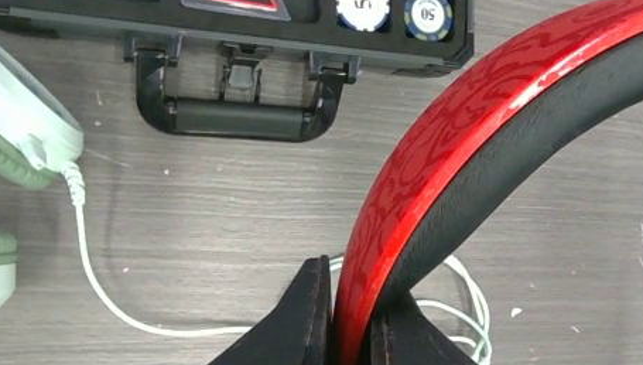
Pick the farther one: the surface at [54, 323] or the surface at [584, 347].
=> surface at [584, 347]
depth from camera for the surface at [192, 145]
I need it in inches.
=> 17.6
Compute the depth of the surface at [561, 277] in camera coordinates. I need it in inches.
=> 20.8
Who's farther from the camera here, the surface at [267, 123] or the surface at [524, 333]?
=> surface at [524, 333]
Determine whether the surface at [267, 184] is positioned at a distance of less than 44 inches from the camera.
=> Yep.
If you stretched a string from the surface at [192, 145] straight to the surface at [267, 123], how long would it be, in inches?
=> 2.2
